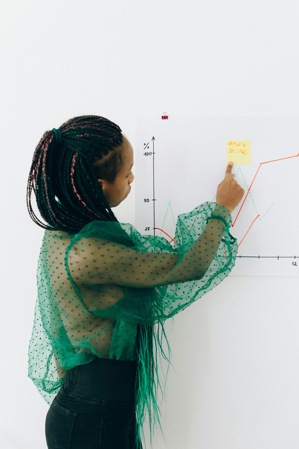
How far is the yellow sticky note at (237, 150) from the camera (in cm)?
92.9
